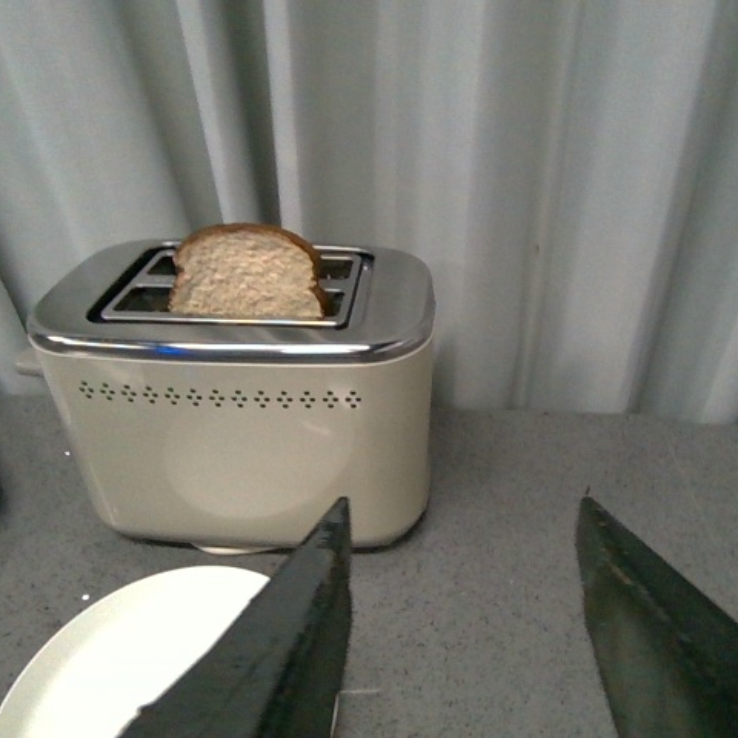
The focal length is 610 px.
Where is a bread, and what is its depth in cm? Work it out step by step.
Location: (239, 269)
Opposite edges: (178, 269), (318, 272)
Size in the image = √((318 − 178)² + (272 − 269)²) = 140 px
True size ≈ 9.1 cm
Depth = focal length × true size ÷ size in the image = 610 × 9.1 ÷ 140 = 39.6 cm
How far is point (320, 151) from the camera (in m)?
0.510
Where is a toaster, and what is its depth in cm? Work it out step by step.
Location: (219, 431)
Opposite edges: (50, 390), (430, 403)
Size in the image = √((430 − 50)² + (403 − 390)²) = 380 px
True size ≈ 23.8 cm
Depth = focal length × true size ÷ size in the image = 610 × 23.8 ÷ 380 = 38.2 cm
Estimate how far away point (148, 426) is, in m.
0.381
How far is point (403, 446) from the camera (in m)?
0.401
